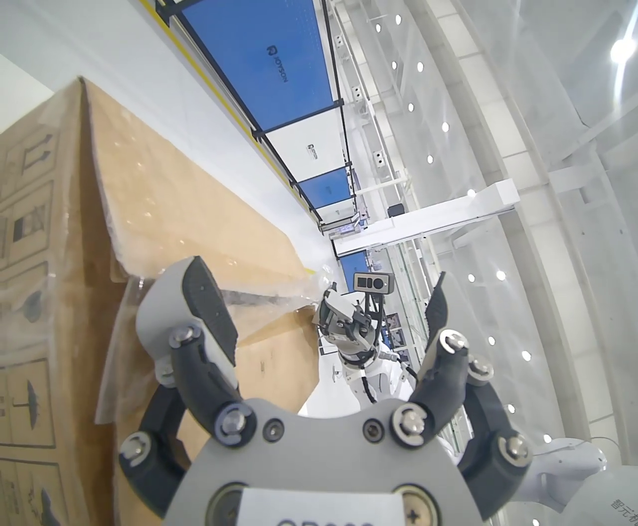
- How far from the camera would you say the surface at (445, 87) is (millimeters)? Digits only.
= 5131
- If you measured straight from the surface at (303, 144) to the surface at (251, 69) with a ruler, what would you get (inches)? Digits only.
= 44.3
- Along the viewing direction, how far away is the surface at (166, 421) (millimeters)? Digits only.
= 72
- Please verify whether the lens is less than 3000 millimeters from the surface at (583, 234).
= No.
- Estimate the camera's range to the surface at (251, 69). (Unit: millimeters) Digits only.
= 2024
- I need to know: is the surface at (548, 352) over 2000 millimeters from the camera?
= Yes.
